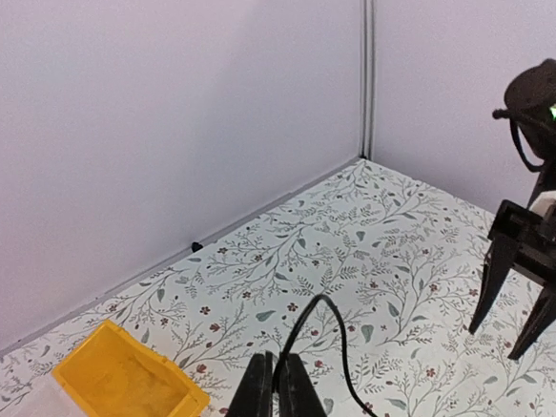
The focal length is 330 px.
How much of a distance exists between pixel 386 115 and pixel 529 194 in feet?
1.427

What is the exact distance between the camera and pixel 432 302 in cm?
47.8

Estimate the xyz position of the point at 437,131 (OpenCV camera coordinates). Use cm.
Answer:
(40.2, -19.3, 73.8)

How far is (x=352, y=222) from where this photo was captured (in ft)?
2.177

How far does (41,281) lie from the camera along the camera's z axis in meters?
0.458

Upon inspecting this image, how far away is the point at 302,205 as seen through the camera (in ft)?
2.388

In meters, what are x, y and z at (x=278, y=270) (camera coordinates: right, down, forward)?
(0.000, 0.110, 0.570)

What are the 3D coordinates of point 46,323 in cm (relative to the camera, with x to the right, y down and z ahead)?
(-44.1, 22.2, 48.7)

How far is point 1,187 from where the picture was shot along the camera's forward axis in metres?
0.363

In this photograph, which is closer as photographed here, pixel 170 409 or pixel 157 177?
pixel 170 409

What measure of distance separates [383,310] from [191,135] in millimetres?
442

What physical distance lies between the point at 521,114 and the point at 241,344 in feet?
1.456

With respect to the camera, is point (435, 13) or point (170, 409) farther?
point (435, 13)

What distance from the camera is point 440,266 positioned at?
540 mm

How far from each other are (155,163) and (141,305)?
9.81 inches

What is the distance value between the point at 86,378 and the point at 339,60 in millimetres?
823

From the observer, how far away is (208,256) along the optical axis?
24.17 inches

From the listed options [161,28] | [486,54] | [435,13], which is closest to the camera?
[161,28]

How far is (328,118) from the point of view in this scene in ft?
2.590

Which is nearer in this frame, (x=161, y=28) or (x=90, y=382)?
(x=90, y=382)

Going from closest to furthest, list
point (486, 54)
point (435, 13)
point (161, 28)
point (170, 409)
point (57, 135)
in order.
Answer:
point (170, 409), point (57, 135), point (161, 28), point (486, 54), point (435, 13)

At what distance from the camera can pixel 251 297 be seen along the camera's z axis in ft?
1.724

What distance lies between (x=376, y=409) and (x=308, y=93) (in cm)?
63.4
